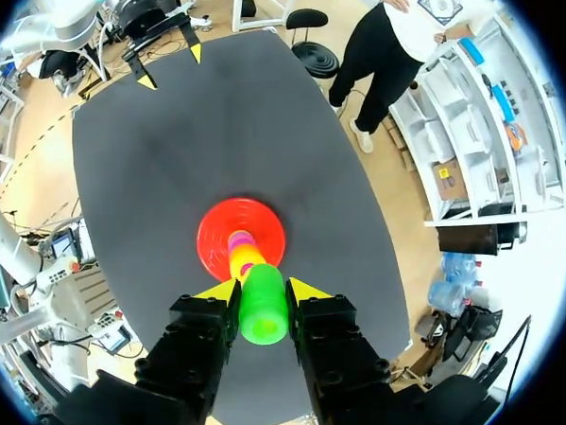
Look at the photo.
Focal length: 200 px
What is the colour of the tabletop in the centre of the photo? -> The tabletop is dark grey.
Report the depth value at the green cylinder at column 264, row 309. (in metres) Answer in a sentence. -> It's roughly 0.105 m from the lens.
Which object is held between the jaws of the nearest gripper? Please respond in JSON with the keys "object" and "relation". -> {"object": "green cylindrical object", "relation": "between the gripper jaws"}
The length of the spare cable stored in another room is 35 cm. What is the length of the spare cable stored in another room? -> The spare cable is 35 cm long.
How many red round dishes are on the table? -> There is one red round dish on the table.
